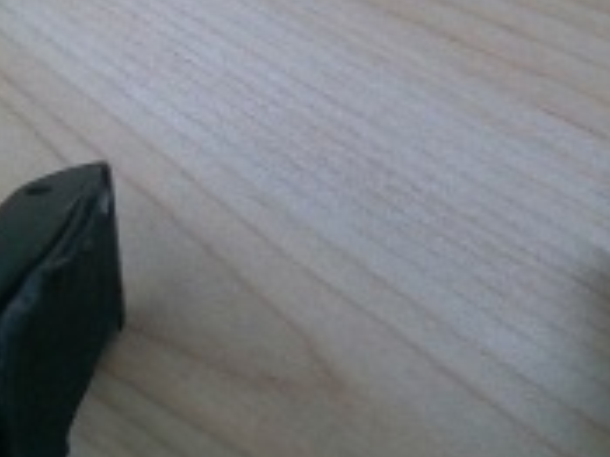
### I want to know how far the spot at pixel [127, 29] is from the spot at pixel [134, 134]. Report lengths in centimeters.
2.1 cm

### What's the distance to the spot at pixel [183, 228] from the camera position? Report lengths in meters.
0.113 m

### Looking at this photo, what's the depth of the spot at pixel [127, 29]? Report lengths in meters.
0.127 m

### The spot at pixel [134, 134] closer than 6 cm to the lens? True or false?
false

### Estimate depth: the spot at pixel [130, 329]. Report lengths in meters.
0.107 m

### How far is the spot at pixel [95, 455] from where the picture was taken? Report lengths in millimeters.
100 mm

